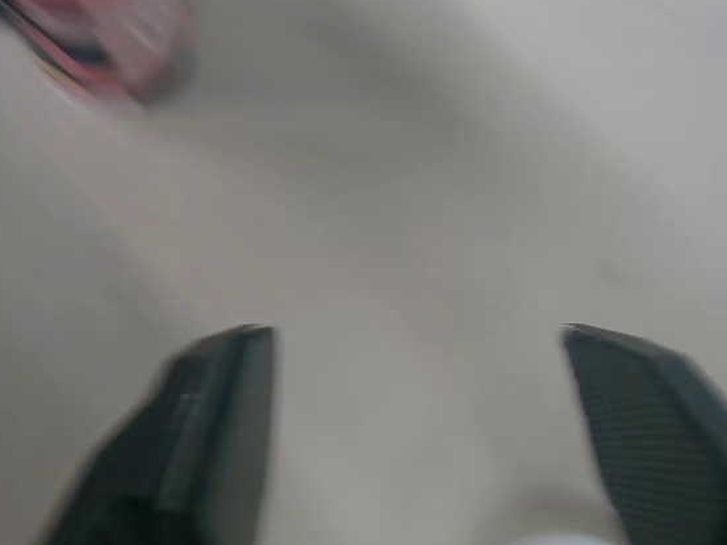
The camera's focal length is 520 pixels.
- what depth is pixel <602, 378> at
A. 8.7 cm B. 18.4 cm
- A
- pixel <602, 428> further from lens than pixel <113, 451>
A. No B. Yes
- B
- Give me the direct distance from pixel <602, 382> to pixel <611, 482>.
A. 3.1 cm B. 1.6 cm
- B
